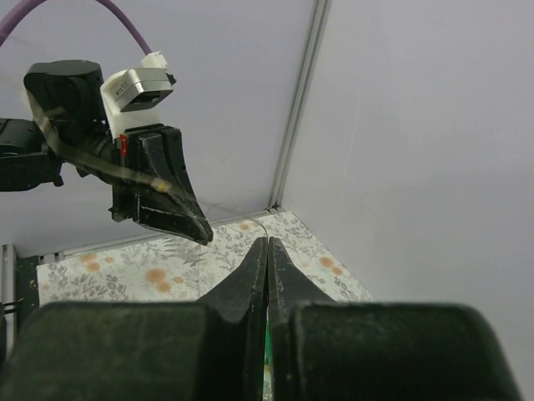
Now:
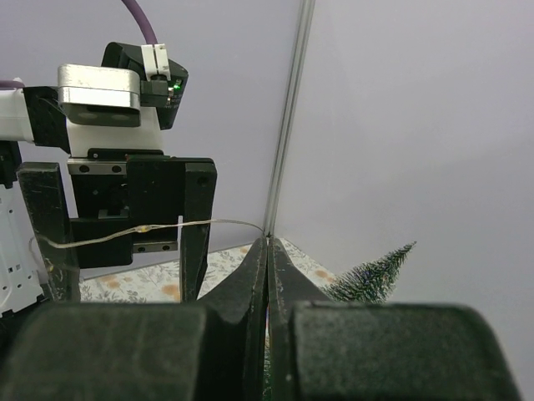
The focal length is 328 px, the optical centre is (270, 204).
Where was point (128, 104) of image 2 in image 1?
moved
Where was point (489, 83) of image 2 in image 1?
out of view
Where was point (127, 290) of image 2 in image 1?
[106, 274]
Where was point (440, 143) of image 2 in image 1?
[498, 140]
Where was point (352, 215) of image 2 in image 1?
[369, 205]
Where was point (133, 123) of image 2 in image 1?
moved
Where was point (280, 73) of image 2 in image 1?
[300, 14]
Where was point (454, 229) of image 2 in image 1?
[492, 251]
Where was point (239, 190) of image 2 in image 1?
[243, 157]
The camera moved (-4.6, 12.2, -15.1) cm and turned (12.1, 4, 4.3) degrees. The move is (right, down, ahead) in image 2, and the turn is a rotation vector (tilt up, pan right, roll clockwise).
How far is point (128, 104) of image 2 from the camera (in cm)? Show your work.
Same point in image 1: it moved, so can't triangulate
Estimated depth ≈ 19.7 cm
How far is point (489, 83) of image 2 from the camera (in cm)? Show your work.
Same point in image 1: out of view, so can't triangulate
Estimated depth ≈ 64.2 cm
